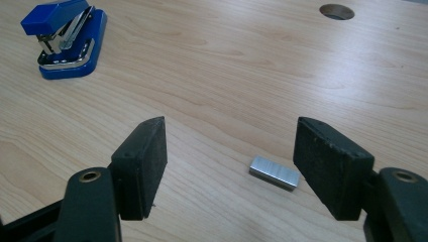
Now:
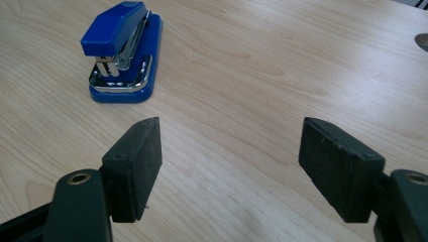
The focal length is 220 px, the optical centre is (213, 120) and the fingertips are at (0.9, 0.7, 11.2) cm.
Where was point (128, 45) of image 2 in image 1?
[69, 30]
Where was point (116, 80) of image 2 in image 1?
[61, 58]
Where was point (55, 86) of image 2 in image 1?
[10, 72]
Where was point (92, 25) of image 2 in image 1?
[31, 12]
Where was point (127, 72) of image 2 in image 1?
[70, 51]
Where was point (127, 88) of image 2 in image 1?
[70, 63]
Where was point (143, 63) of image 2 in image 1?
[85, 44]
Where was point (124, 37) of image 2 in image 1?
[63, 22]
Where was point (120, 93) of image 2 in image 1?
[65, 68]
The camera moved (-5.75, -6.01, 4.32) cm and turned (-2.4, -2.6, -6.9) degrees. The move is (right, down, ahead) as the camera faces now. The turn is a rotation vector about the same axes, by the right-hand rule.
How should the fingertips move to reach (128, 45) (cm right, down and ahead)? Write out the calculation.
In image 1: (69, 30)
Lens distortion: small
Corrected for the turn = (69, 30) rotated by (2.4, 2.6, 6.9) degrees = (92, 6)
Disparity in y = 6 - 45 = -39 px
Pixels from centre = 6 - 120 = -114 px
Depth = (focal length · move down - pixels from centre · move ahead) / disparity = (220 · (-6.01) - (-114) · 4.32) / (-39) = (-1322.2 - (-492.48)) / (-39) = -829.72 / (-39) = 21.3 cm
Right of the camera = (x - centre x) · depth / focal length = (128 - 213) · 21.3 / 220 = -8.2 cm
Down from the camera = (y - centre y) · depth / focal length = (45 - 120) · 21.3 / 220 = -7.3 cm
From the fingertips = (right, down, depth) - fingertips = (-8.2, -7.3, 21.3) - (0.9, 0.7, 11.2) = (-9.1, -8.0, 10.1) cm
Between the fingers? no
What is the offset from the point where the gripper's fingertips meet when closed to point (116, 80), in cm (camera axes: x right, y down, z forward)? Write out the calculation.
In image 1: (61, 58)
Lens distortion: small
Corrected for the turn = (61, 58) rotated by (2.4, 2.6, 6.9) degrees = (82, 33)
Disparity in y = 33 - 80 = -47 px
Pixels from centre = 33 - 120 = -87 px
Depth = (focal length · move down - pixels from centre · move ahead) / disparity = (220 · (-6.01) - (-87) · 4.32) / (-47) = (-1322.2 - (-375.84)) / (-47) = -946.36 / (-47) = 20.1 cm
Right of the camera = (x - centre x) · depth / focal length = (116 - 213) · 20.1 / 220 = -8.9 cm
Down from the camera = (y - centre y) · depth / focal length = (80 - 120) · 20.1 / 220 = -3.7 cm
From the fingertips = (right, down, depth) - fingertips = (-8.9, -3.7, 20.1) - (0.9, 0.7, 11.2) = (-9.8, -4.4, 8.9) cm
Between the fingers? no
